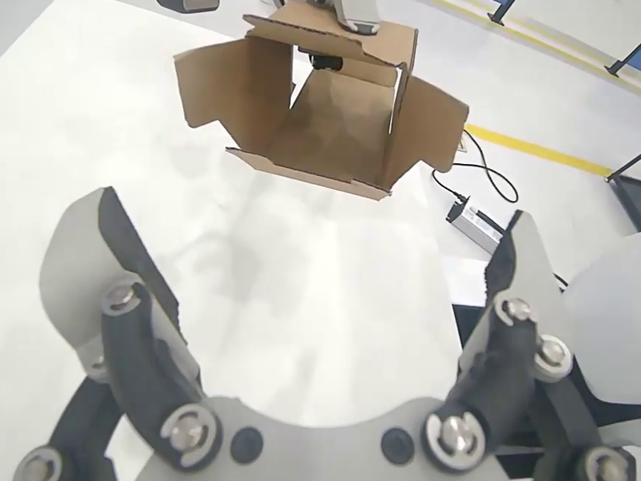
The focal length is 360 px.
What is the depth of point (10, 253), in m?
0.30
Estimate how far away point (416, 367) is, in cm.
38.2
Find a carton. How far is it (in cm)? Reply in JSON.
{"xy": [326, 110], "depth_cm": 25.9}
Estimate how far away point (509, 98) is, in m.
2.26
